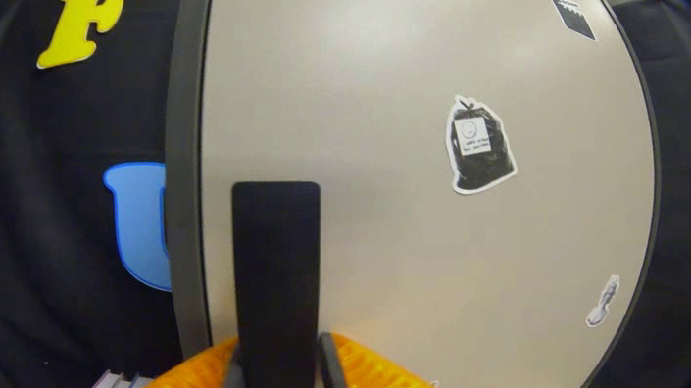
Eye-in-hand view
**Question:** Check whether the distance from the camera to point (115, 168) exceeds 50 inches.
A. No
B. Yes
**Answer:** A

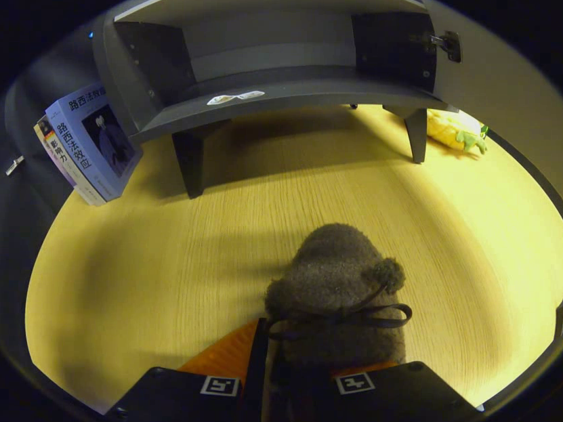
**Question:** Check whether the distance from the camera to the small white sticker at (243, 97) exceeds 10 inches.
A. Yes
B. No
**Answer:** B

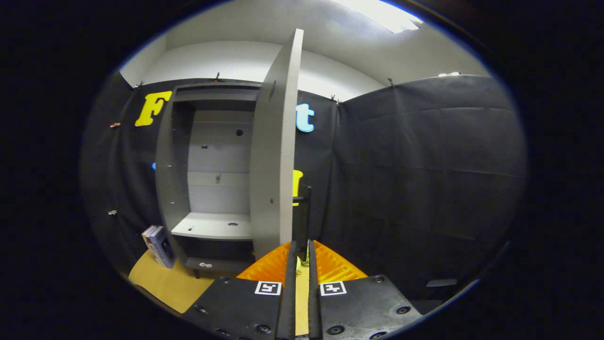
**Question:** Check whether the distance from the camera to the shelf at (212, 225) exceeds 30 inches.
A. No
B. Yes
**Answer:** A

